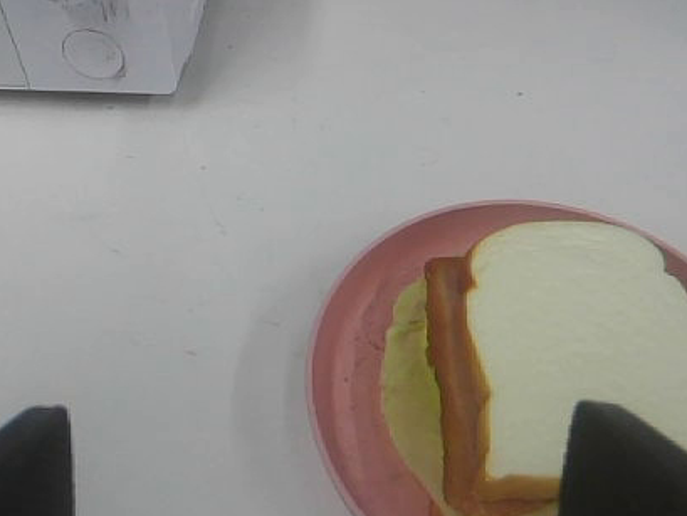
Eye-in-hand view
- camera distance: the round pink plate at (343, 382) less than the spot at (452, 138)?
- yes
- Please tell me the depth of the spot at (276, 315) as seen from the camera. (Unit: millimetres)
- around 434 mm
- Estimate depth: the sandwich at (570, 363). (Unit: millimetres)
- around 358 mm
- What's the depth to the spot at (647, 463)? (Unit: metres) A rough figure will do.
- around 0.10 m
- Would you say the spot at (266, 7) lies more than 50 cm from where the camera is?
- yes
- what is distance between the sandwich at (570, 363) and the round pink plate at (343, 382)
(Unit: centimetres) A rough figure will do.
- around 11 cm
